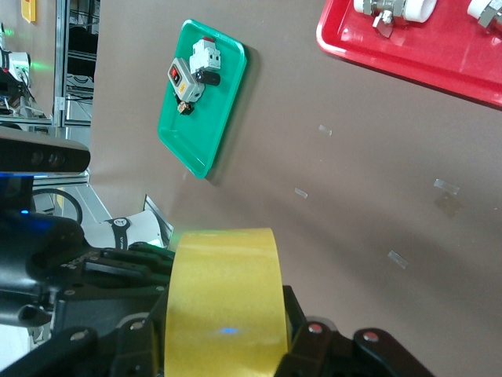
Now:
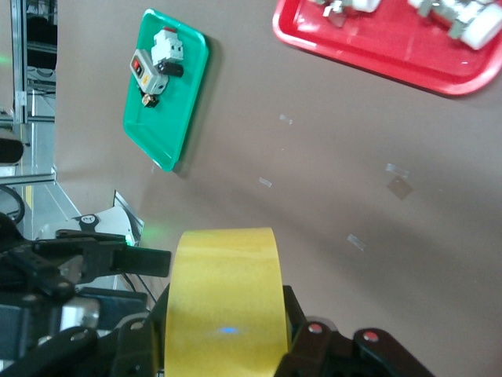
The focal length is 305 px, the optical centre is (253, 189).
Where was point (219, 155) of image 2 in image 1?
[253, 164]
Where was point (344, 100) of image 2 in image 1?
[389, 112]
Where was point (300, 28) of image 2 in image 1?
[344, 38]
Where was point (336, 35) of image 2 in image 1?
[382, 46]
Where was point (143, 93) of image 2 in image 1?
[180, 101]
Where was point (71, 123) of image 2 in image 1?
[106, 128]
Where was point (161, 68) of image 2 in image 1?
[199, 77]
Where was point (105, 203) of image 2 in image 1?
[135, 207]
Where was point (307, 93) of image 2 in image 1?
[349, 104]
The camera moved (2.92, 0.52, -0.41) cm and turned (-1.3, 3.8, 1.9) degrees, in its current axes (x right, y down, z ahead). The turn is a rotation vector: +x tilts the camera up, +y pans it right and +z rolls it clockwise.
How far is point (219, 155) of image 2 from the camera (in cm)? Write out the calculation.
Match in image 1: (253, 164)
Lens distortion: small
Corrected for the turn = (253, 164) rotated by (1.3, -3.8, -1.9) degrees = (232, 157)
Shift in x = 232 - 219 = 13 px
Pixels from centre = 232 - 253 = -21 px
Depth = (focal length * move right - pixels from centre * move ahead) / shift = (305 * 2.92 - (-21) * (-0.41)) / 13 = (890.6 - 8.61) / 13 = 881.99 / 13 = 67.8 cm
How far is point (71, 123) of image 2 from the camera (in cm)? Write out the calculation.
Match in image 1: (106, 128)
Lens distortion: small
Corrected for the turn = (106, 128) rotated by (1.3, -3.8, -1.9) degrees = (77, 124)
Shift in x = 77 - 71 = 6 px, too small to triangulate
Depth by eye ~ 120.6 cm
